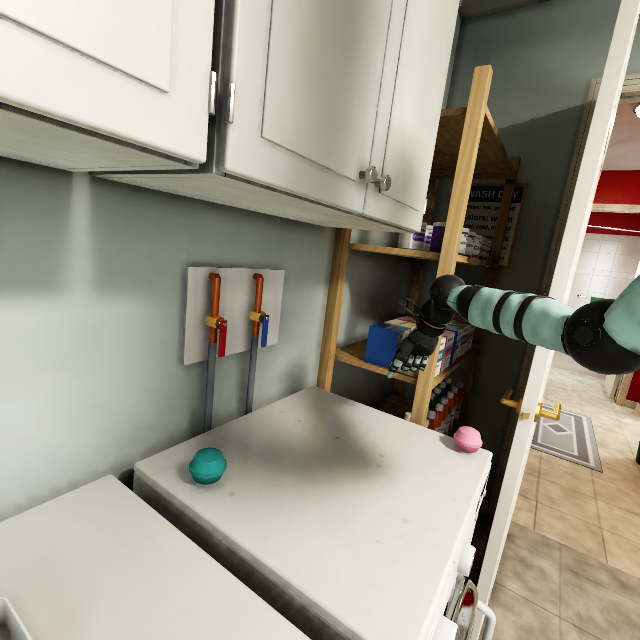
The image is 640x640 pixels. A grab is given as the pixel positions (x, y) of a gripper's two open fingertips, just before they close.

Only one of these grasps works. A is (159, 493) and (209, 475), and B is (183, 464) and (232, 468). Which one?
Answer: B

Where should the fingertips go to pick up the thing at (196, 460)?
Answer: [[187, 478], [230, 461]]

